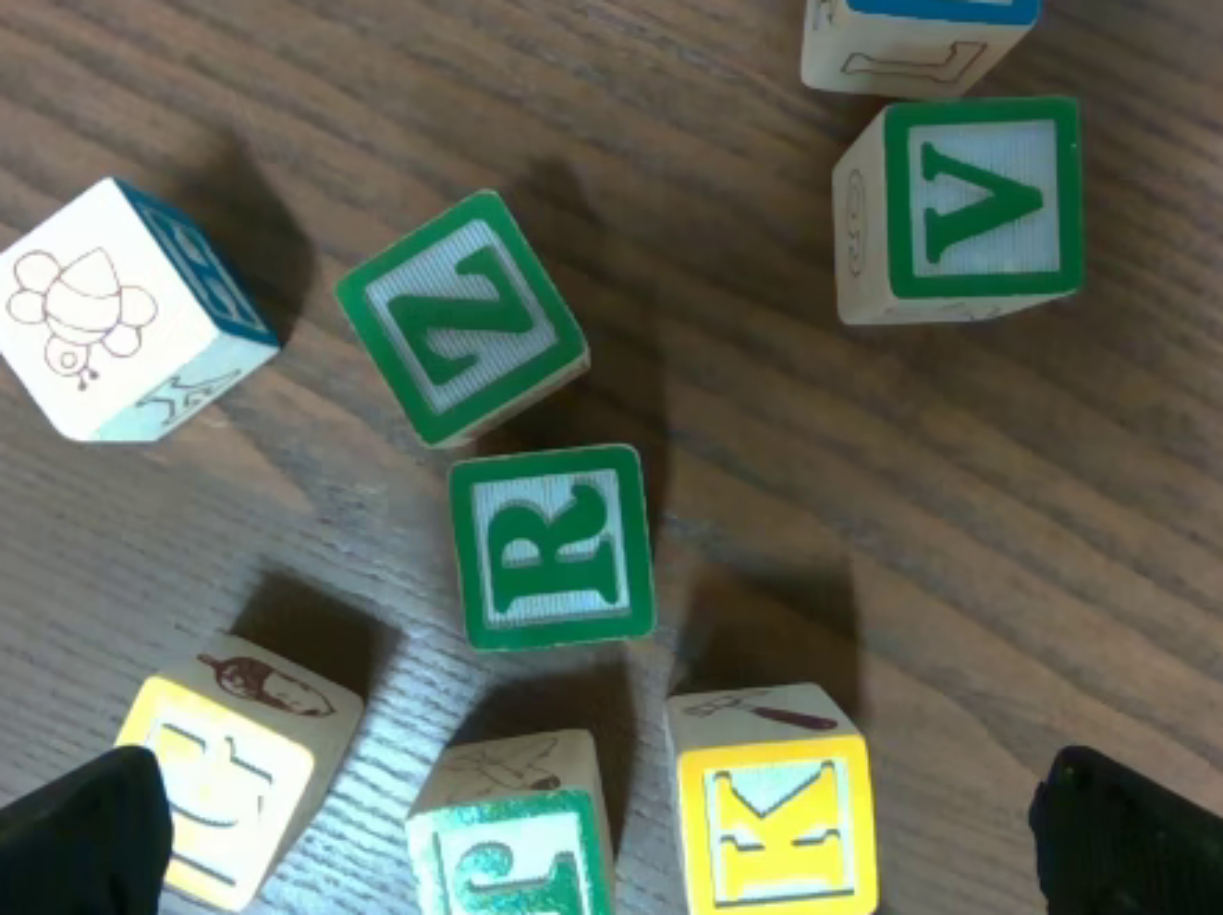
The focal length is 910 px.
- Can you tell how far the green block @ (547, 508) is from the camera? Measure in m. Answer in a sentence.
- The camera is separated from the green block @ (547, 508) by 0.138 m.
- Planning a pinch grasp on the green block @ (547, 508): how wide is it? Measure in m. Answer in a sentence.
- The green block @ (547, 508) is approximately 0.029 m in width.
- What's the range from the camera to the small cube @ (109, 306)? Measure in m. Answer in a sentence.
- The camera is separated from the small cube @ (109, 306) by 0.137 m.
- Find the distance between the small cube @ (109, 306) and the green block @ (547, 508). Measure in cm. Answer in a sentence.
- A straight line from the small cube @ (109, 306) to the green block @ (547, 508) would be 7.4 cm long.
